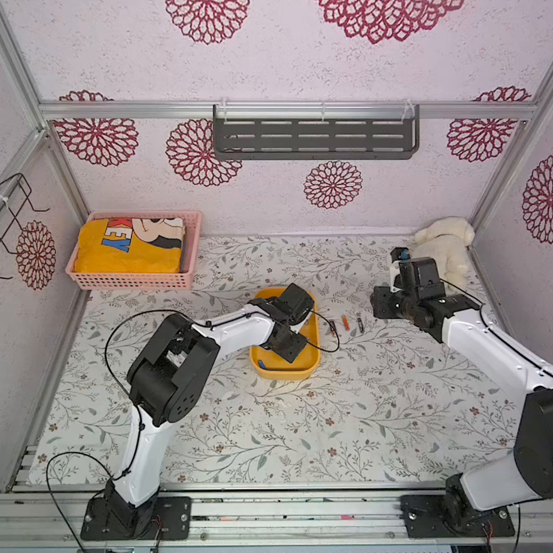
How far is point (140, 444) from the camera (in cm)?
58.5
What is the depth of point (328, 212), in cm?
123.0
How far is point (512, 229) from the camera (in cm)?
108.7
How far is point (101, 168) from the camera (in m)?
1.089
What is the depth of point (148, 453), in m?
0.589
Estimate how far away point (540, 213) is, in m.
0.979
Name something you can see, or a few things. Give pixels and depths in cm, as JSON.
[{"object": "pink plastic basket", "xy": [113, 249], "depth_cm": 109.7}, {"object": "yellow folded cartoon shirt", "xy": [154, 244], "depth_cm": 112.4}]
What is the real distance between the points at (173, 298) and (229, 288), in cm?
15.8
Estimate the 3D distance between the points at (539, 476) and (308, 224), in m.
0.914
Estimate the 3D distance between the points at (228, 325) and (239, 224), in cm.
68.0
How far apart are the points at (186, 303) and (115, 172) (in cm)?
41.9
